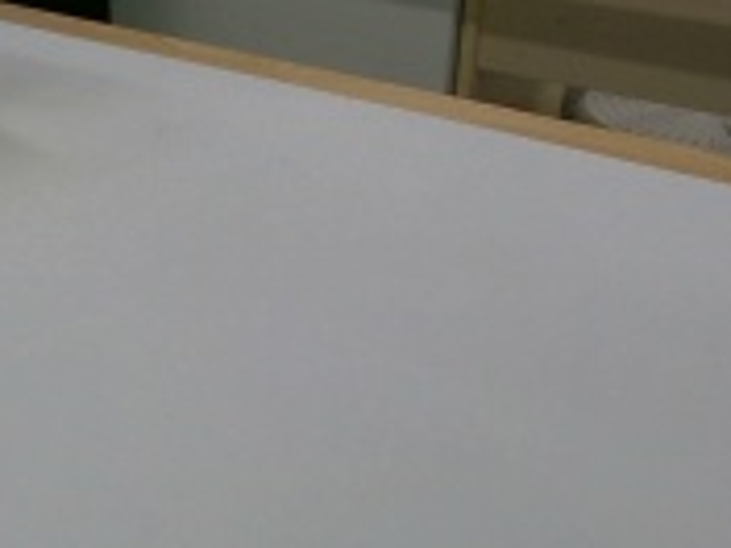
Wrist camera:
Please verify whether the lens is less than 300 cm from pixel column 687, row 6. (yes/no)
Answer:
yes
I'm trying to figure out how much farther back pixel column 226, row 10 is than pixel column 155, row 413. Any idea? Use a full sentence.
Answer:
The additional distance from the camera to pixel column 226, row 10, beyond pixel column 155, row 413, is 148.6 cm.
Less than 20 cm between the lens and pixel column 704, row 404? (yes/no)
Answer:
no
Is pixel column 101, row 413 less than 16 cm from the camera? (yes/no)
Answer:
no
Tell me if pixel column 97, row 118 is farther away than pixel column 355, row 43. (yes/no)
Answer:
no
